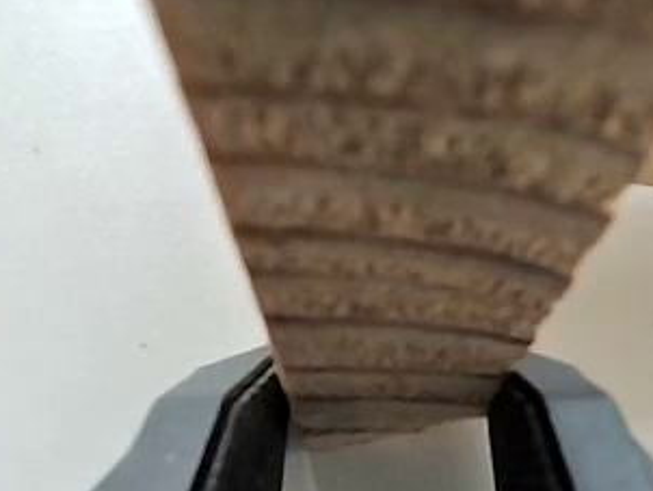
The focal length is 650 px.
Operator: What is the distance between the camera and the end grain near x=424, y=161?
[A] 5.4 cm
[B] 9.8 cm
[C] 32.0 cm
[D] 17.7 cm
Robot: A
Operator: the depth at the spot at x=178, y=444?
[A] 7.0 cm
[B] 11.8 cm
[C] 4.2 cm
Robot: A
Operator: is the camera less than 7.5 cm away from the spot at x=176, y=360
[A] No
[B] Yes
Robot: A
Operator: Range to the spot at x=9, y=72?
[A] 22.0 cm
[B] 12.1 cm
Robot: B
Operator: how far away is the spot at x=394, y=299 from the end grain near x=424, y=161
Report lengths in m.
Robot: 0.016 m
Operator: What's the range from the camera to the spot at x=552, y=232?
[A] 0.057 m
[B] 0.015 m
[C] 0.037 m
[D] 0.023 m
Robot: A
